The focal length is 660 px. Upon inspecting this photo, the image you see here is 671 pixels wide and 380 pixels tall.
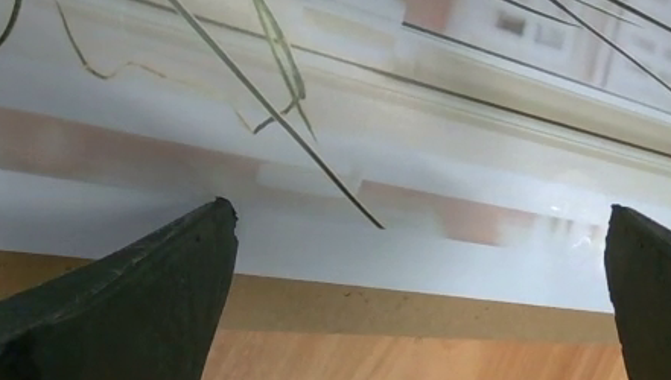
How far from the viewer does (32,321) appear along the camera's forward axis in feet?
0.289

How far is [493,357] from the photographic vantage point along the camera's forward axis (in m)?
0.202

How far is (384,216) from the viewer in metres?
0.175

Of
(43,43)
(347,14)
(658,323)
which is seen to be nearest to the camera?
(658,323)

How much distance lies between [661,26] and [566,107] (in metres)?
0.046

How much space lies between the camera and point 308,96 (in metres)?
0.160

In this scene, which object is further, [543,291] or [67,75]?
[543,291]

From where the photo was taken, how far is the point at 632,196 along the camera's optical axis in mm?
207

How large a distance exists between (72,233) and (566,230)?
13.8 cm

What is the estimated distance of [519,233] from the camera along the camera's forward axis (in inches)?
7.63

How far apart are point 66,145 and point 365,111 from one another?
0.223ft

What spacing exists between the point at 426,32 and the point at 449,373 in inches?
3.94

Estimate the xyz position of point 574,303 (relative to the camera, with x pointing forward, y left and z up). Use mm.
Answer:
(208, -78, -37)

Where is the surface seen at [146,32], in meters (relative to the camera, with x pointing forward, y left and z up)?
(0.144, 0.040, 0.034)

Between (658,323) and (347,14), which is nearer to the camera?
(658,323)

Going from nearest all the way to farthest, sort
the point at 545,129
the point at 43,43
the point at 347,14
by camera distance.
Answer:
the point at 43,43 → the point at 347,14 → the point at 545,129

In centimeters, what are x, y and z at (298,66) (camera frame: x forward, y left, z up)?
(15.8, 0.8, 3.0)

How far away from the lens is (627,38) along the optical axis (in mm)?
194

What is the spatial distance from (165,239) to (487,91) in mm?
98

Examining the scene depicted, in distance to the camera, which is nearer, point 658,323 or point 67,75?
point 658,323

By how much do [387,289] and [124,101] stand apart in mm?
83

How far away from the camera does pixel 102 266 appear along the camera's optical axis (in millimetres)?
110

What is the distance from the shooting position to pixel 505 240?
0.631 ft
